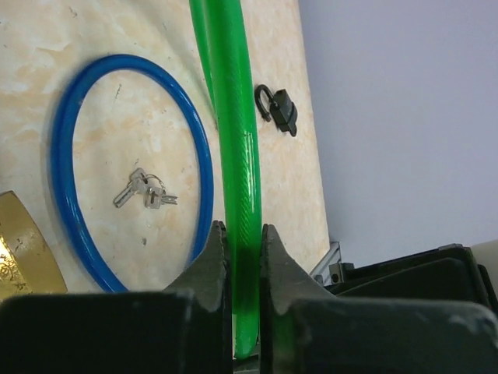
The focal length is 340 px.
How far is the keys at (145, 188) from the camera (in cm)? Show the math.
Actual size ≈ 2.8 cm
Opposite edges: (145, 173), (145, 206)
Size in the image = 206 - 173 = 33 px
Depth = focal length · actual size / size in the image = 340 · 2.8 / 33 = 28.8 cm
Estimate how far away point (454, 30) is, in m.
0.714
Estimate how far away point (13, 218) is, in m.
0.172
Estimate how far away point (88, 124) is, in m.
0.238
